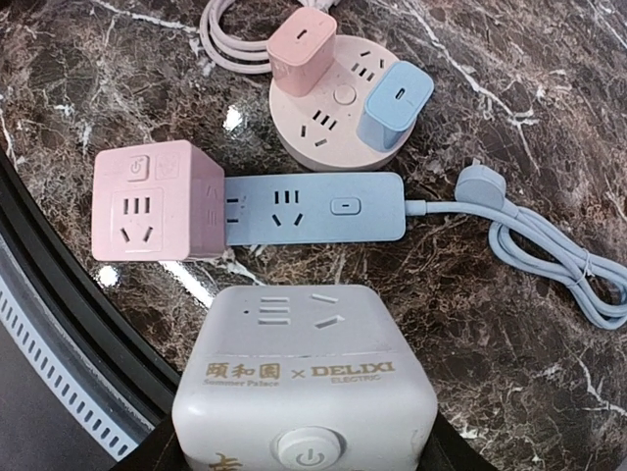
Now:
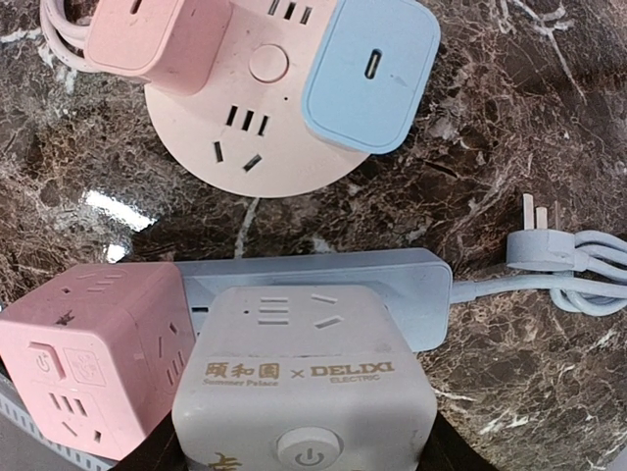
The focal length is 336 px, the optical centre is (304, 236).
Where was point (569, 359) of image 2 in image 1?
[517, 379]
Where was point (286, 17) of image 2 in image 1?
[360, 74]
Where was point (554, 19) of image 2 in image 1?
[523, 116]
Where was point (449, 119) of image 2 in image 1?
[439, 161]
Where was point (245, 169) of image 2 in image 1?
[315, 144]
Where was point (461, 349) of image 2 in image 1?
[426, 333]
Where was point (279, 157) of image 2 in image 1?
[337, 144]
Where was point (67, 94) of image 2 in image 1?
[202, 76]
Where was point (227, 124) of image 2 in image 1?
[313, 118]
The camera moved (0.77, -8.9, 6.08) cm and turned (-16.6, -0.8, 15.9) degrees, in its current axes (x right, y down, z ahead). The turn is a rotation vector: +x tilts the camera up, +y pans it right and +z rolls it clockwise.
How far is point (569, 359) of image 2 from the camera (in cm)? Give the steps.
In image 1: (517, 379)
Lens distortion: too large to triangulate
Depth by eye ≈ 17.6 cm
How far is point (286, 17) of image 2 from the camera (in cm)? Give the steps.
In image 1: (360, 74)
Lens distortion: too large to triangulate
Depth by eye ≈ 10.5 cm
